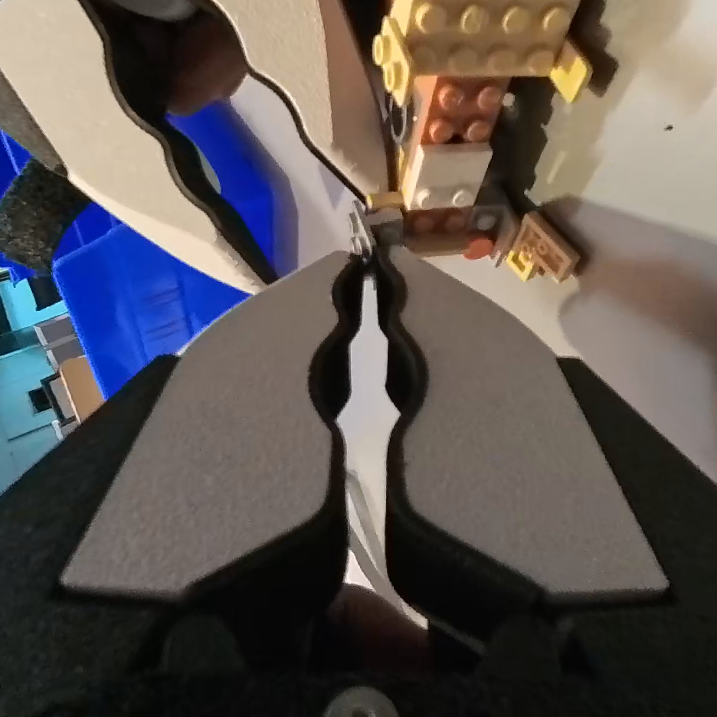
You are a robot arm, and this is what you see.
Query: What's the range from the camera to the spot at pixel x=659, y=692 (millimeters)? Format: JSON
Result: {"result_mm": 57}
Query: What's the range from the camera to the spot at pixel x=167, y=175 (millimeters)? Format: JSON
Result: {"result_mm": 143}
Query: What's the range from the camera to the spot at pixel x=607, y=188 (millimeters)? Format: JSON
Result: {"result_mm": 122}
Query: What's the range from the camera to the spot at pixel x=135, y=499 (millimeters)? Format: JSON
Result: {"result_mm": 75}
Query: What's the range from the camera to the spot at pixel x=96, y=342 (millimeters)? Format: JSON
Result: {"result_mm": 291}
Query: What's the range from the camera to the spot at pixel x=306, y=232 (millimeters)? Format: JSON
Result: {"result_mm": 275}
